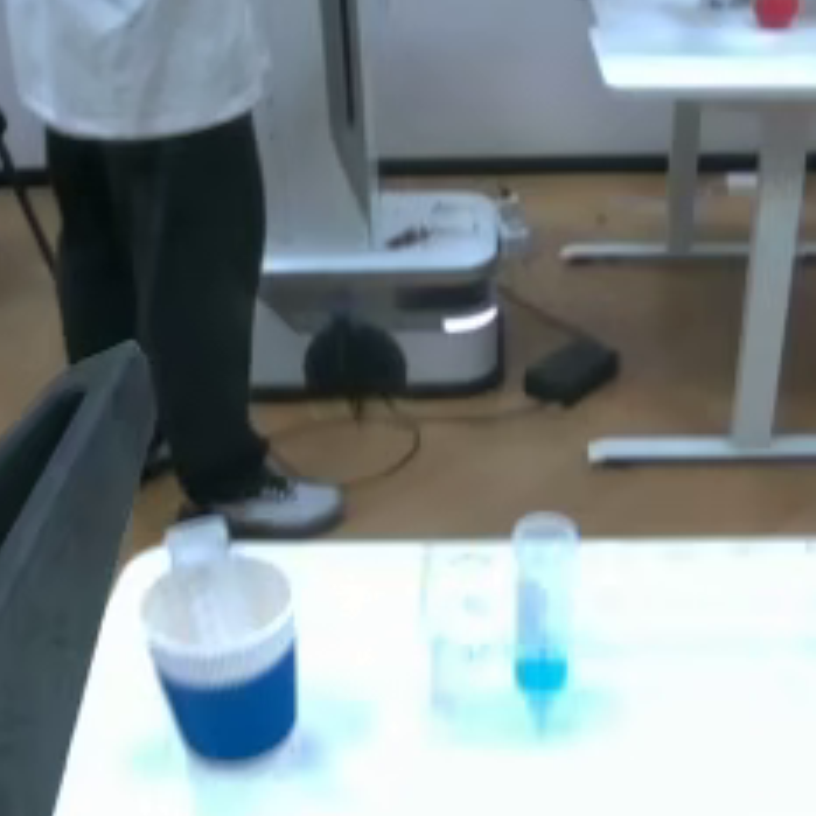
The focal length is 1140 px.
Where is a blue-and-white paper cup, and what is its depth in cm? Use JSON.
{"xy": [225, 677], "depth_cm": 52.5}
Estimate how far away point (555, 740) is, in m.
0.584
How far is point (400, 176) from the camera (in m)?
3.563
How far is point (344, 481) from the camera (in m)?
2.059
